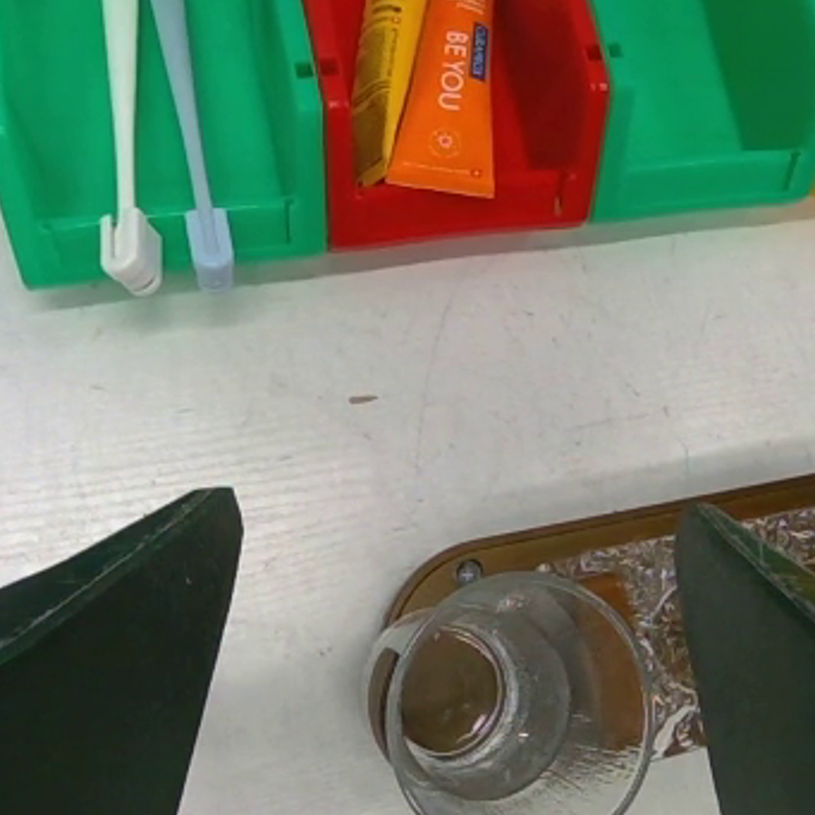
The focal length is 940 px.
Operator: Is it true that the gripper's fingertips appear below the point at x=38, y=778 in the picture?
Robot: no
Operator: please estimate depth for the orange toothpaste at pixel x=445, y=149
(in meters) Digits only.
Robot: 0.403
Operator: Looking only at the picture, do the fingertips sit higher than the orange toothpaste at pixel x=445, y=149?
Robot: no
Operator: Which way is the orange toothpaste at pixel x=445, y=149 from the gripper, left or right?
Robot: left
